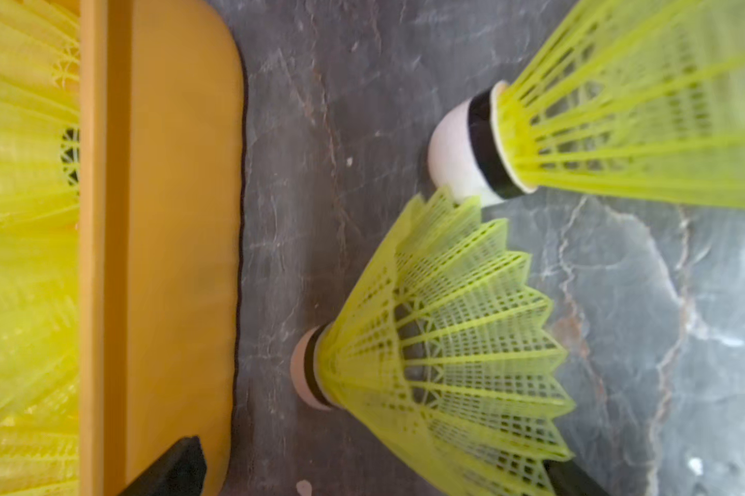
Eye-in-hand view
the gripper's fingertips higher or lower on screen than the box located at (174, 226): Lower.
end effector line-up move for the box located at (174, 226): Left: 6.1cm, up: 4.4cm.
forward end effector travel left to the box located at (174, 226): 4.5cm.
